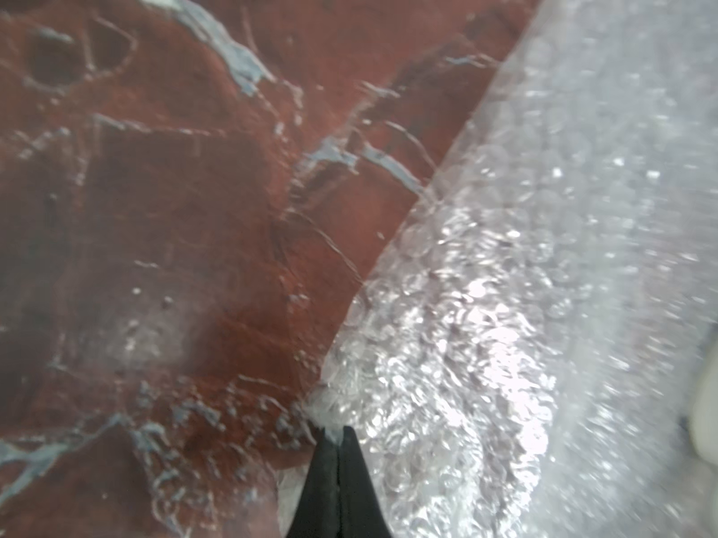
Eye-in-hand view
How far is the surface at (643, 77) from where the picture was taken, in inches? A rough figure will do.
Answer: About 5 inches.
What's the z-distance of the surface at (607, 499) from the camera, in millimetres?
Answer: About 140 millimetres.
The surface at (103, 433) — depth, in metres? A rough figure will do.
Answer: About 0.08 metres.
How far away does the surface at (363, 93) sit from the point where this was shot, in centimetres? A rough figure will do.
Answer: About 9 centimetres.
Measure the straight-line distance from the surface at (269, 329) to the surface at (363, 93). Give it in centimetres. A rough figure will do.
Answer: About 7 centimetres.
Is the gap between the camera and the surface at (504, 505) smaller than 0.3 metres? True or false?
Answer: True.
